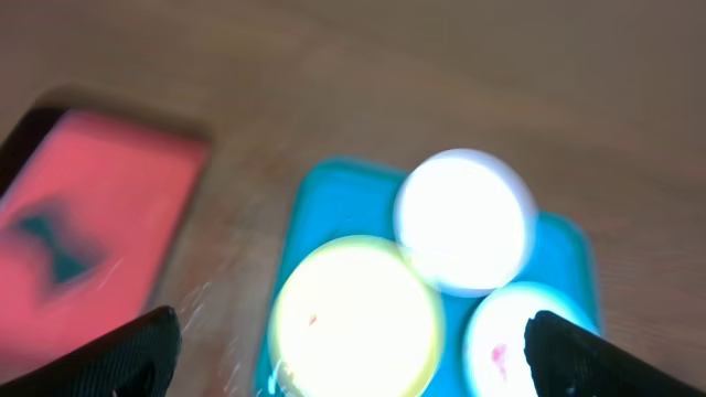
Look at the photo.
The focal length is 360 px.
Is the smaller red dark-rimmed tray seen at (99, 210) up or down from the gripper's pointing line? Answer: down
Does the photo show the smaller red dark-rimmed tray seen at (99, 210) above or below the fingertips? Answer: Above
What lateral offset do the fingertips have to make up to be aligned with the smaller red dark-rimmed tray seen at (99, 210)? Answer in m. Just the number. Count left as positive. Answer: 0.275
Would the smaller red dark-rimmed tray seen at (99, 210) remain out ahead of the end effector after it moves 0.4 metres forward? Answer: No
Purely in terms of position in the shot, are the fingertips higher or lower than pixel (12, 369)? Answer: Higher
